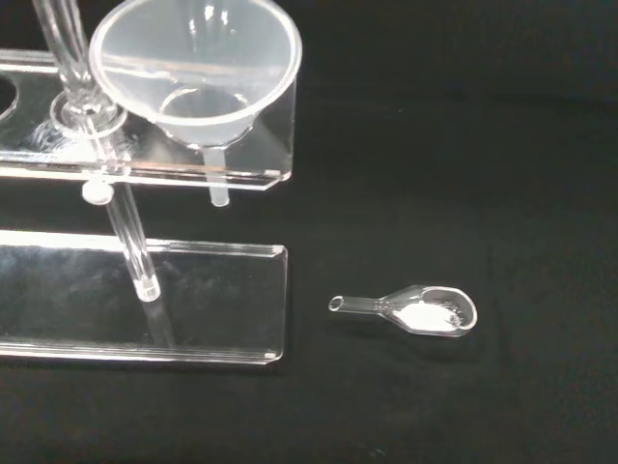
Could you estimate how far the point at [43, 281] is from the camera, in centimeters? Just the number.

42.9

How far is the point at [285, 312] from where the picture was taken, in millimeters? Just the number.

430

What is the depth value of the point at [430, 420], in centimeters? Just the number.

39.3

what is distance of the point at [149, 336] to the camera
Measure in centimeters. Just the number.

41.1

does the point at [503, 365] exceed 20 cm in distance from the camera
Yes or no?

Yes

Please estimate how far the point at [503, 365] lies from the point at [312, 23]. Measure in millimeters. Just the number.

406

